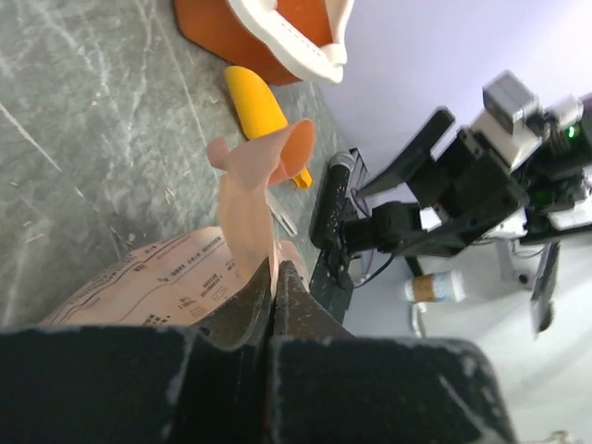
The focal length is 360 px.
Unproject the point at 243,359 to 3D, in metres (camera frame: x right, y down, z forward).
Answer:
(-0.007, 0.019, 0.052)

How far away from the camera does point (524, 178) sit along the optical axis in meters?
0.374

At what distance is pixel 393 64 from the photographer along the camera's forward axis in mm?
751

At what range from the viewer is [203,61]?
0.456 meters

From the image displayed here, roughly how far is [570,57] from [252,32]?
0.614m

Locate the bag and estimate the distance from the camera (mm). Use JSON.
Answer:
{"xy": [242, 198], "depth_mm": 161}

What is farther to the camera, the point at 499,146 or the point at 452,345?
the point at 499,146

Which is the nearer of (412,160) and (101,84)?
(101,84)

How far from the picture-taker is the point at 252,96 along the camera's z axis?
446 millimetres

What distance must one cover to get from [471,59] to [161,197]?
663 mm

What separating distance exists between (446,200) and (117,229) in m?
0.324

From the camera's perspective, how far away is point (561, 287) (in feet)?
3.494

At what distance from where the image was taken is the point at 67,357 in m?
0.033

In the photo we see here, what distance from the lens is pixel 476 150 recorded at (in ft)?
1.119

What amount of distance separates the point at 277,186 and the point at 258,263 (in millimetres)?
404

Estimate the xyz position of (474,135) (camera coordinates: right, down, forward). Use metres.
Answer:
(0.170, -0.084, 0.342)

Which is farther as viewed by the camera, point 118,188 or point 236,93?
point 236,93

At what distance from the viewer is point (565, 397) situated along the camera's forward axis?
1.239m
